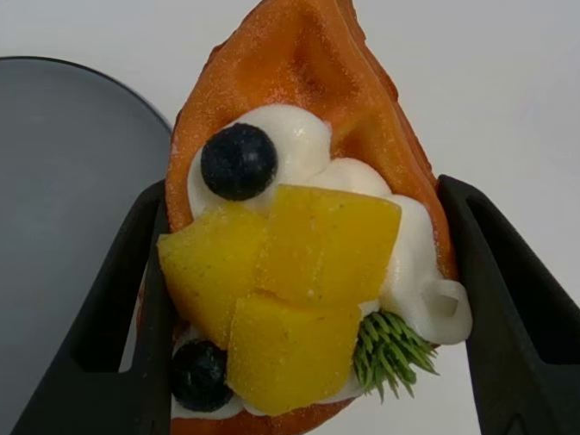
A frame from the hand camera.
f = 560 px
How far do you reckon pixel x=277, y=101 is from the triangle bread near x=299, y=248? Looks like 3.7 centimeters.
how far away is the triangle bread near x=299, y=248 from the camera in this shot Approximately 9.2 centimeters.
In this image, is pixel x=214, y=370 over 4 centimeters away from the camera? Yes.
depth of pixel x=57, y=21 33.5 centimeters.
